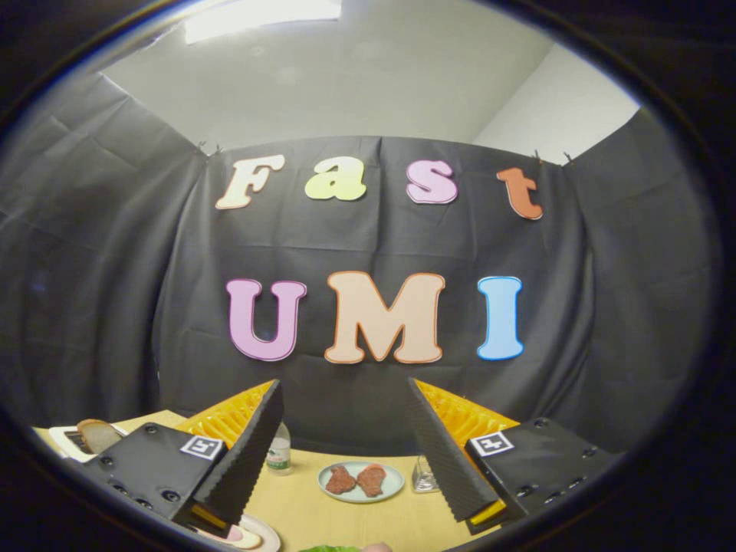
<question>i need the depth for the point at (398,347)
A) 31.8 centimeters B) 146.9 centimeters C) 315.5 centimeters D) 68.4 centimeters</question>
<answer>D) 68.4 centimeters</answer>
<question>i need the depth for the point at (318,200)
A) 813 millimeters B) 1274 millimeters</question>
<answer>A) 813 millimeters</answer>
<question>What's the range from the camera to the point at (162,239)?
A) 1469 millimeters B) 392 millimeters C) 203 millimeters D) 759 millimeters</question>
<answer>D) 759 millimeters</answer>
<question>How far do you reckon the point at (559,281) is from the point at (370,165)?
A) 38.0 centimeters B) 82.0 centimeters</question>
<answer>B) 82.0 centimeters</answer>
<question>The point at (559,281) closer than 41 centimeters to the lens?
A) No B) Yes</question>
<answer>A) No</answer>
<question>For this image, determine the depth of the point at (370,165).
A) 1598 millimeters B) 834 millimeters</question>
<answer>B) 834 millimeters</answer>
